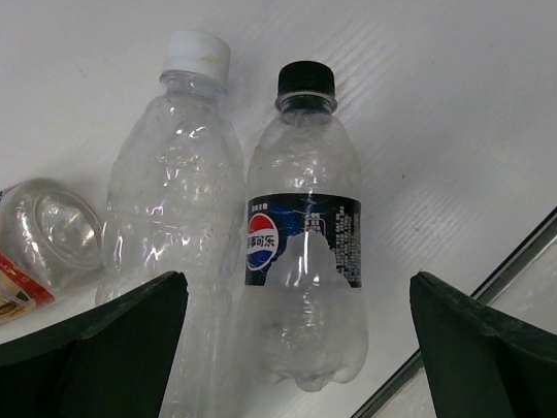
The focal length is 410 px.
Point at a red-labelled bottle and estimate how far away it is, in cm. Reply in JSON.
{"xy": [33, 239], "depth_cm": 17.7}
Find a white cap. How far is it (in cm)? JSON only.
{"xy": [198, 56], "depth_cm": 18.7}
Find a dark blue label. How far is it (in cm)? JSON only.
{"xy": [305, 214], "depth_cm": 17.9}
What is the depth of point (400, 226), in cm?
23.8
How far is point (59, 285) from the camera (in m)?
0.187
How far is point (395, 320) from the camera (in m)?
0.239
